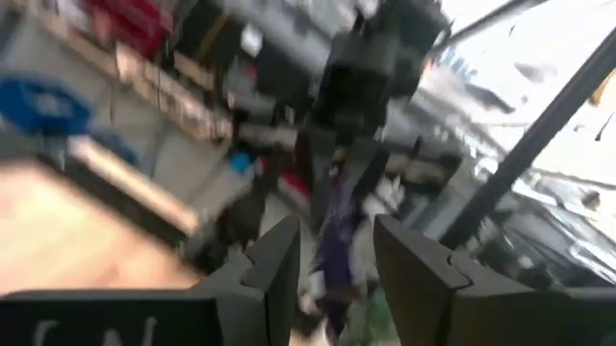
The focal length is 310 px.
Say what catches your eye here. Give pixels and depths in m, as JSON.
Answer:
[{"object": "held sachet", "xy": [336, 235], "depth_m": 0.159}]

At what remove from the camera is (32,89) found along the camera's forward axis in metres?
2.219

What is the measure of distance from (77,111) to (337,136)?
9.347ft

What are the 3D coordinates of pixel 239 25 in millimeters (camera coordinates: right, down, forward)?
(-1026, -2165, 4453)

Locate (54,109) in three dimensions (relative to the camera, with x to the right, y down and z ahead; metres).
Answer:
(-1.818, -0.475, 2.185)

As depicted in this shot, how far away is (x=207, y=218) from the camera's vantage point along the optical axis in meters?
0.772

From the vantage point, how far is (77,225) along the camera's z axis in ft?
1.653

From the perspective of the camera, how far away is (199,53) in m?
4.447

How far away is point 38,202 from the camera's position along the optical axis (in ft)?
1.612

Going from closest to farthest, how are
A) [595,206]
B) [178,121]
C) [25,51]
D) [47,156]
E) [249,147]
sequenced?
[249,147] < [47,156] < [178,121] < [25,51] < [595,206]

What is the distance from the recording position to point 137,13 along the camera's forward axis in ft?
13.249

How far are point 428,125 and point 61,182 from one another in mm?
4730

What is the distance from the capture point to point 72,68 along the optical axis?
10.421 feet

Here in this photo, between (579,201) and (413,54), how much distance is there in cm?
491.2

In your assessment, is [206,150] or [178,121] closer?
[178,121]

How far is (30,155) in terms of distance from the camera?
554 millimetres

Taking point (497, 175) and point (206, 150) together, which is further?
point (206, 150)

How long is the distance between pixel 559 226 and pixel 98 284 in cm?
519.5
